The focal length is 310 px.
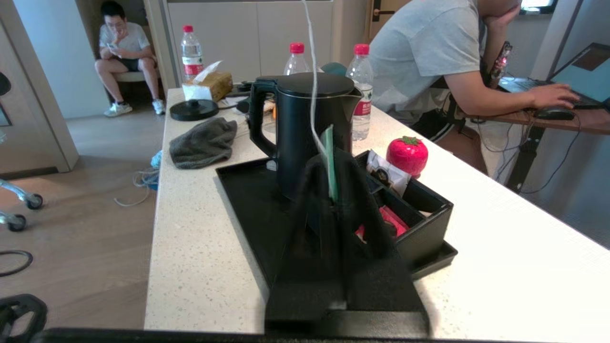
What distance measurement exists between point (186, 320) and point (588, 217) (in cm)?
172.6

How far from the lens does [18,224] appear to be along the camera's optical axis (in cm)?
177.8

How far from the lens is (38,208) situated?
200.1 cm

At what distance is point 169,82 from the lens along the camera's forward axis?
223.1 centimetres

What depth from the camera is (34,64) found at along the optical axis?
6.809 feet

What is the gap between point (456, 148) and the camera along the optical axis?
54.39 inches

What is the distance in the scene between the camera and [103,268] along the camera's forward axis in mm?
1521

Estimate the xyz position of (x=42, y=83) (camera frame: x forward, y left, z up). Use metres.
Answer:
(2.144, 1.851, 0.618)

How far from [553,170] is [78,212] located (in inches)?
105.96

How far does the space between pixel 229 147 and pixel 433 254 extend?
1.576 feet

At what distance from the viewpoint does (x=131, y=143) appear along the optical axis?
2.794m

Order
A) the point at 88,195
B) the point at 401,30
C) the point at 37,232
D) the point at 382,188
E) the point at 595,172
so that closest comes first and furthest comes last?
the point at 382,188 → the point at 401,30 → the point at 595,172 → the point at 37,232 → the point at 88,195

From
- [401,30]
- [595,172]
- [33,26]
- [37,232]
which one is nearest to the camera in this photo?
[401,30]

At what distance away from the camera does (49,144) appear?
221.2 cm

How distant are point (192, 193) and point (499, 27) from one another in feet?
3.549

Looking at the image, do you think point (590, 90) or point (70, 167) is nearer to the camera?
point (590, 90)

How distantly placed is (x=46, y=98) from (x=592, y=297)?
2.914 m

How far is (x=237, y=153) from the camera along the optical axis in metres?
0.706

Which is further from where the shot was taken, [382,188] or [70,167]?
[70,167]

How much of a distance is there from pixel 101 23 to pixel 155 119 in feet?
3.566

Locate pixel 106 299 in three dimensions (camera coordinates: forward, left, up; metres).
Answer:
(1.364, 0.890, -0.574)

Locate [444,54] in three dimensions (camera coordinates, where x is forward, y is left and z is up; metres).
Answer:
(0.973, -0.440, 0.373)
